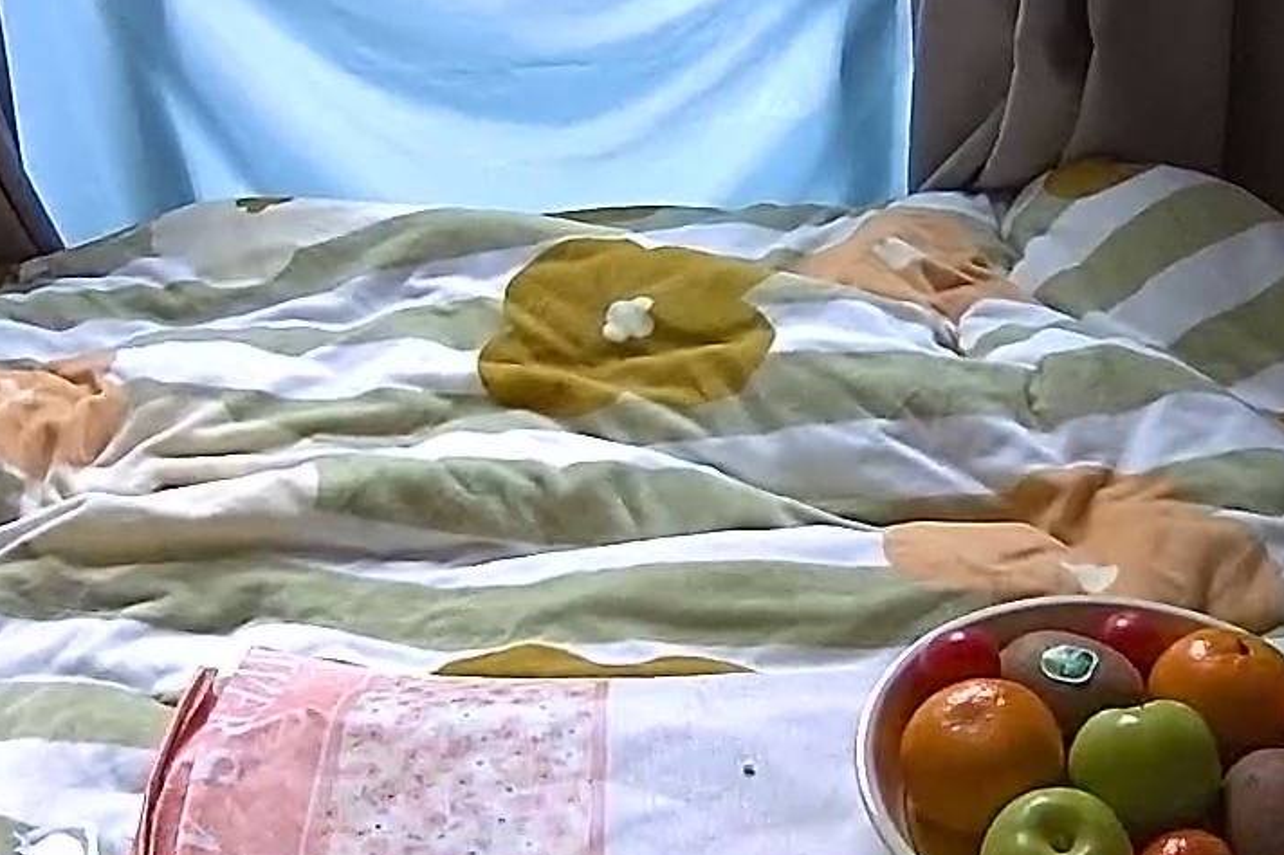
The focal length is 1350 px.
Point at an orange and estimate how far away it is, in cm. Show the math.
Pixel: (985, 738)
Endpoints: (907, 796), (1045, 704)
Size in the image = √((1045 - 907)² + (796 - 704)²) = 166 px
Physical size ≈ 5.9 cm
Distance from the camera = focal length · physical size / size in the image = 1350 · 5.9 / 166 = 48.0 cm
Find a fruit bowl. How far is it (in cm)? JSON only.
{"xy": [895, 698], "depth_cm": 50.8}
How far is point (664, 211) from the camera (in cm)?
147.2
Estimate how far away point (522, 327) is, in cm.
117.7
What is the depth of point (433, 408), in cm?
110.0
